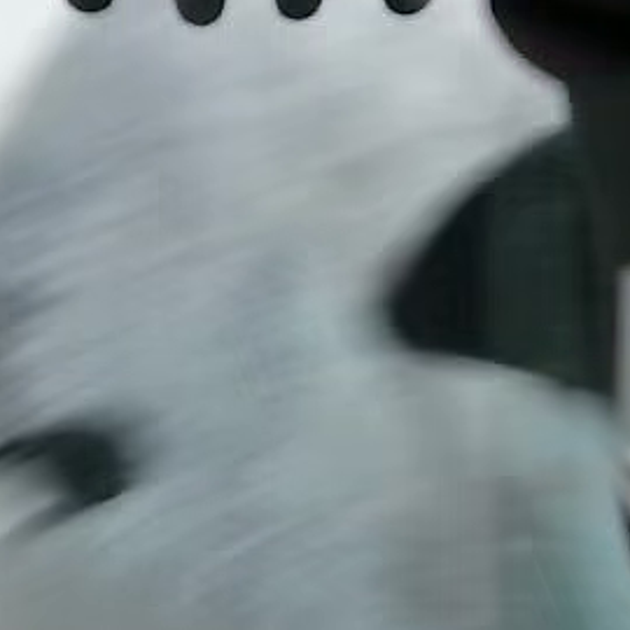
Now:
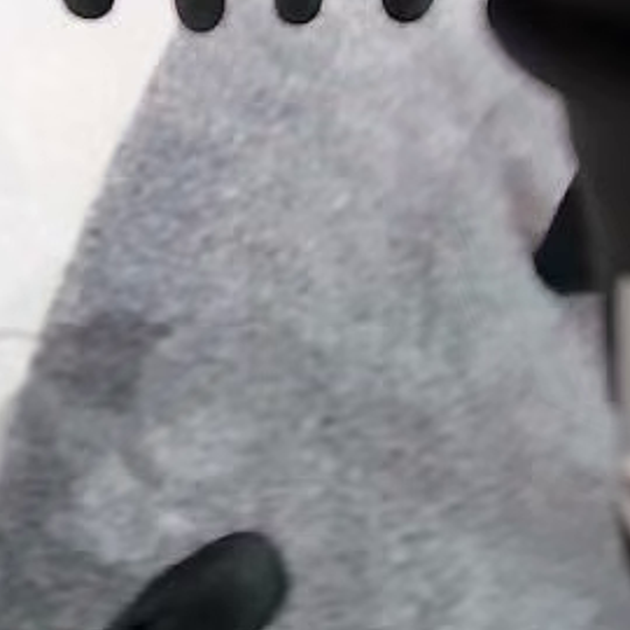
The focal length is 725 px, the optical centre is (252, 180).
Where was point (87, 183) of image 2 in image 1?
out of view
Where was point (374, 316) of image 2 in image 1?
[193, 372]
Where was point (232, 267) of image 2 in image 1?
[58, 306]
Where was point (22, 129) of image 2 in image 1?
out of view
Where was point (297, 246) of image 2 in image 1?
[129, 292]
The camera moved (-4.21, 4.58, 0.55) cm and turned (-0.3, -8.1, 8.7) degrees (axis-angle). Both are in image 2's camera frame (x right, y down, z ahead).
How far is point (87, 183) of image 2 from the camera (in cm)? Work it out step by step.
Same point in image 1: out of view, so can't triangulate
Depth ~ 66.0 cm
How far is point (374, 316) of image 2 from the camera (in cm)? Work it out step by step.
Same point in image 1: (193, 372)
Lens distortion: small
With the camera's turn undone = (193, 372) rotated by (0.3, 8.1, -8.7) degrees = (325, 367)
Shift in y = 367 - 316 = 51 px
Pixels from centre = 367 - 180 = 187 px
Depth = (focal length * move down - pixels from centre * move ahead) / shift = (725 * 4.58 - 187 * 0.55) / 51 = (3320.5 - 102.85) / 51 = 3217.65 / 51 = 63.1 cm
